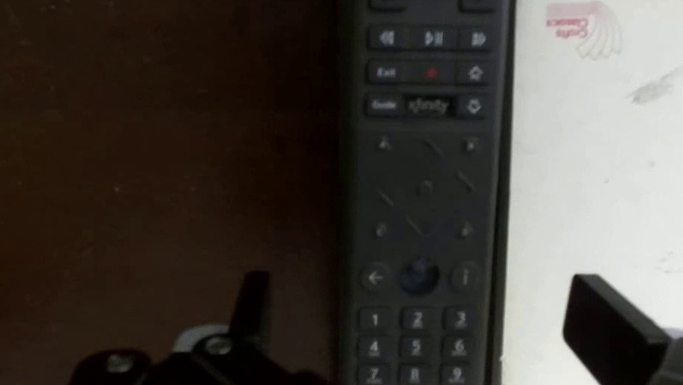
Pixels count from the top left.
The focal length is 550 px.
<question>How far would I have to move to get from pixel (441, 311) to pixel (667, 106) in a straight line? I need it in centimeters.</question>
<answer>10.9</answer>
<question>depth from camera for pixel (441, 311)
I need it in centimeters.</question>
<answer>19.0</answer>
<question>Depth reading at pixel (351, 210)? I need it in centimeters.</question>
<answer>18.4</answer>
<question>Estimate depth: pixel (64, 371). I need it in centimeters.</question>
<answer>21.5</answer>
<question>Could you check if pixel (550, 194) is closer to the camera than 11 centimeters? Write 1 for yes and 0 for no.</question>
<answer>0</answer>
